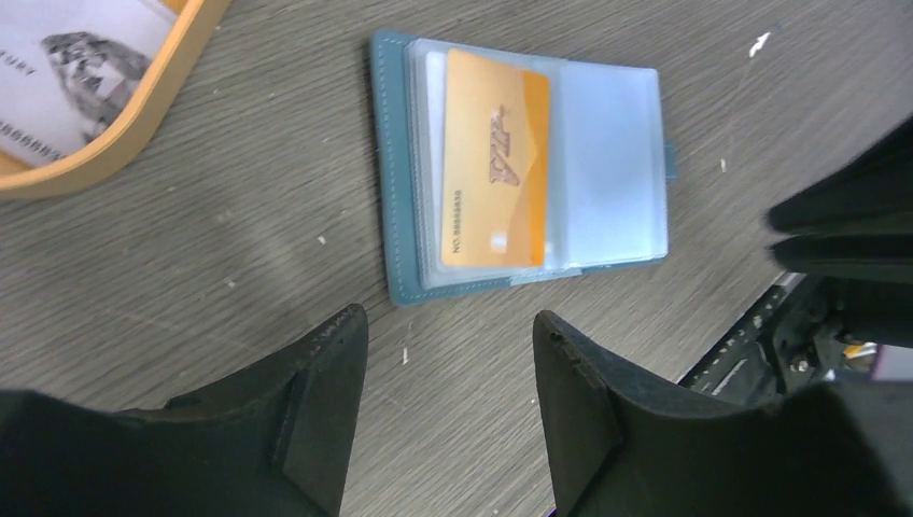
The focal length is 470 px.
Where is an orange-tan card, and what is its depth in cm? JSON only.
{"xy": [495, 119], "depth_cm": 19.3}
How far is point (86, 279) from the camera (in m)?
0.139
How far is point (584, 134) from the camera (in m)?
0.214
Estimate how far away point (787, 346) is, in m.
0.315
